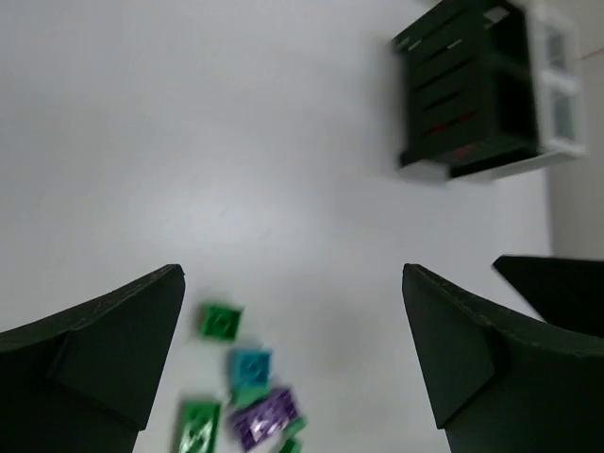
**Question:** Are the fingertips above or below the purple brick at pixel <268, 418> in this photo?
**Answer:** above

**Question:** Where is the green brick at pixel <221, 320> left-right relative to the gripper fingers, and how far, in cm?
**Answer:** 6.8 centimetres to the left

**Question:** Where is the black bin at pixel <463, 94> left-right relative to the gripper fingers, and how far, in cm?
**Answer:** 18.5 centimetres to the right

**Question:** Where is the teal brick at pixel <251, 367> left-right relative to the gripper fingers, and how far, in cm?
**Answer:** 4.3 centimetres to the left

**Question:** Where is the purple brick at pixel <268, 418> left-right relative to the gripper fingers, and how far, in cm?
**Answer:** 2.7 centimetres to the left

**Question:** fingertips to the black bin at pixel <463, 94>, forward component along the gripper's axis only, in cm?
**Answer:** 29.6 centimetres

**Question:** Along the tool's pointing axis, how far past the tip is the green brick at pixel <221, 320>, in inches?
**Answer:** 2.5 inches

